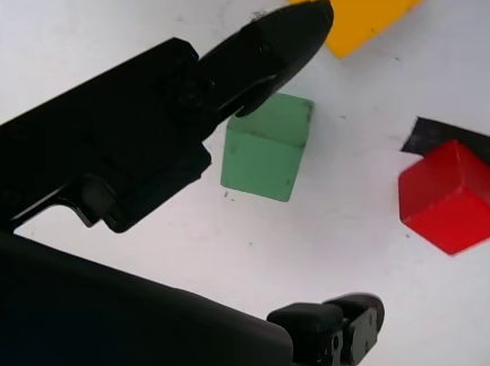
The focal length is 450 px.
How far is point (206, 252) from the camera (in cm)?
42.5
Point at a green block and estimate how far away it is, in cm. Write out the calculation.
Location: (265, 144)
Opposite edges: (226, 133), (302, 152)
Size in pixels = sqrt((302 - 226)^2 + (152 - 133)^2) = 78 px
Physical size ≈ 4.5 cm
Distance from the camera = focal length * physical size / size in pixels = 450 * 4.5 / 78 = 26.0 cm
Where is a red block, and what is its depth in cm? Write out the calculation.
Location: (454, 202)
Opposite edges: (425, 157), (477, 242)
Size in pixels = sqrt((477 - 425)^2 + (242 - 157)^2) = 100 px
Physical size ≈ 6.2 cm
Distance from the camera = focal length * physical size / size in pixels = 450 * 6.2 / 100 = 27.9 cm
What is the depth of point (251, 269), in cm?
43.0
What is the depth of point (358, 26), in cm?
19.4
